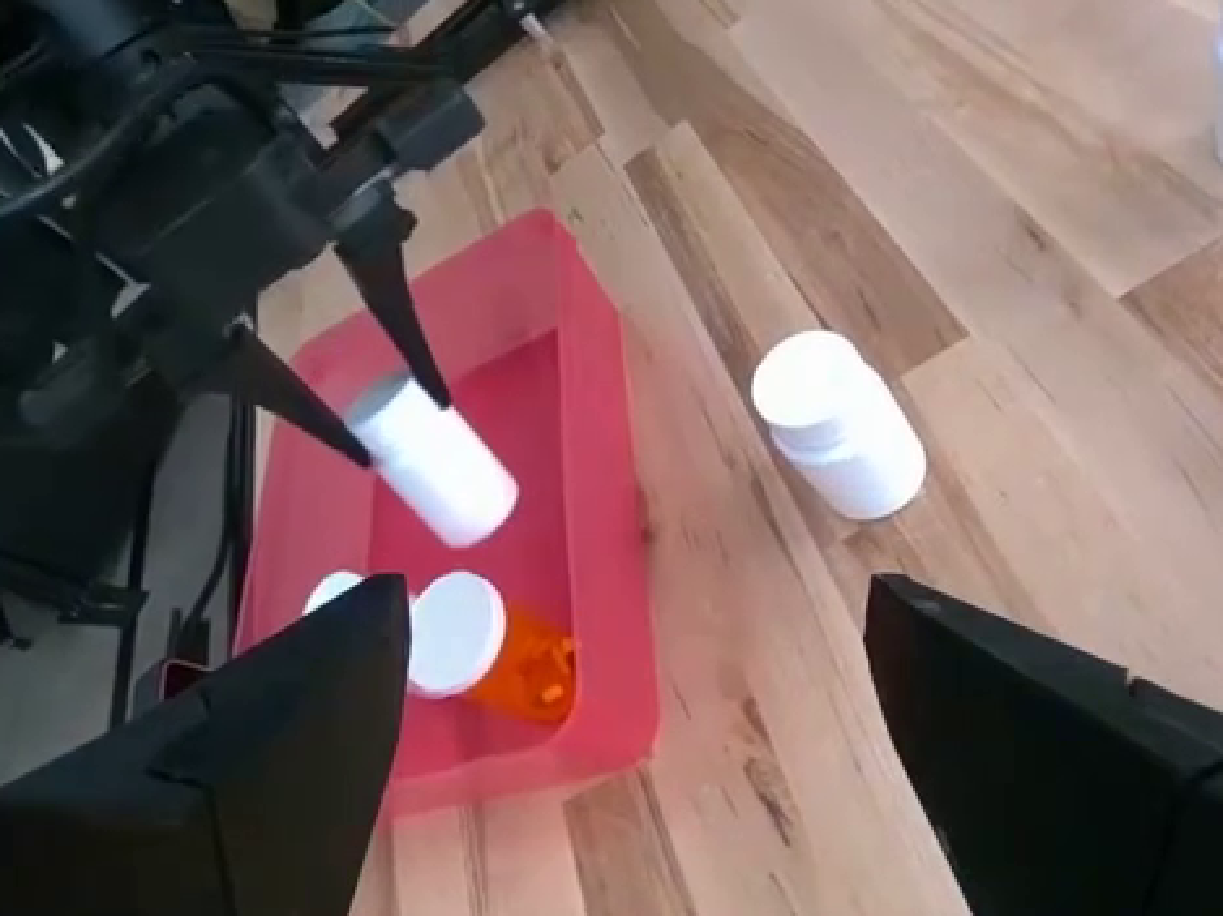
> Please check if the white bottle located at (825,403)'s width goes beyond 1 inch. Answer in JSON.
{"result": true}
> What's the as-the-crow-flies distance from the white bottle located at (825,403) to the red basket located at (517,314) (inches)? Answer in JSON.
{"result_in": 8.9}
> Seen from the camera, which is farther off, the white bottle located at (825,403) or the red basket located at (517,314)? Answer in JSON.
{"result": "red basket"}
